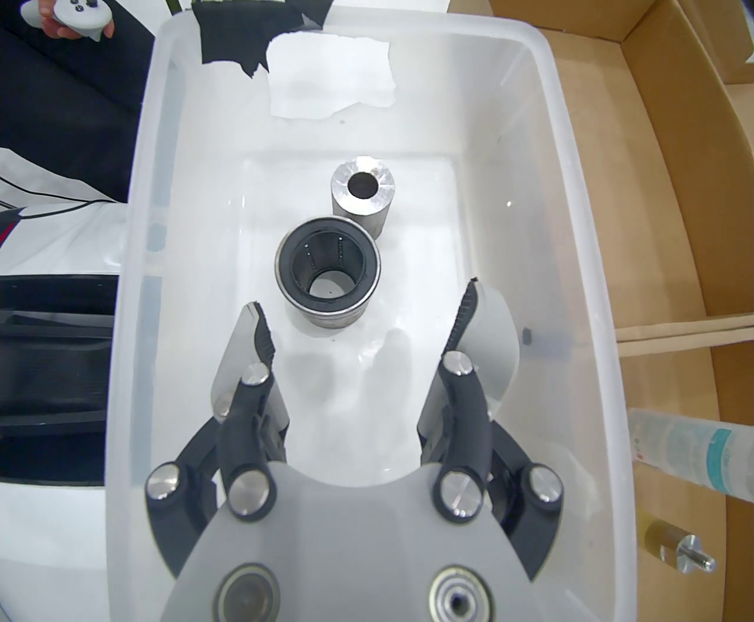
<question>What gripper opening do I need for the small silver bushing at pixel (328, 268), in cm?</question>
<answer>Approximately 5.2cm</answer>
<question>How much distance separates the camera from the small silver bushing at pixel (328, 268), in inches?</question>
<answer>Approximately 7.7in</answer>
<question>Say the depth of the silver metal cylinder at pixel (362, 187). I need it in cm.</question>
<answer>Approximately 17.0cm</answer>
